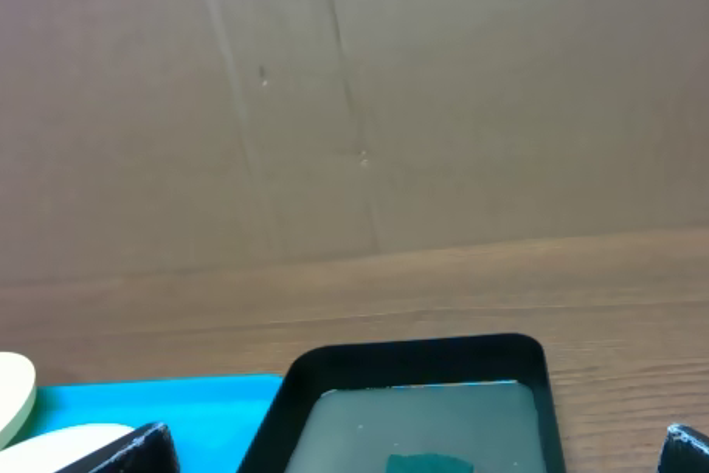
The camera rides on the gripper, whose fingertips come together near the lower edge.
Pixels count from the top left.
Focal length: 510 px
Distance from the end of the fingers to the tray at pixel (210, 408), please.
Close to 36.8 centimetres.
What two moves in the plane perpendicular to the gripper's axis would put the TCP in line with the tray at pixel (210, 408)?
The gripper should go 17.0 centimetres left and 20.7 centimetres down.
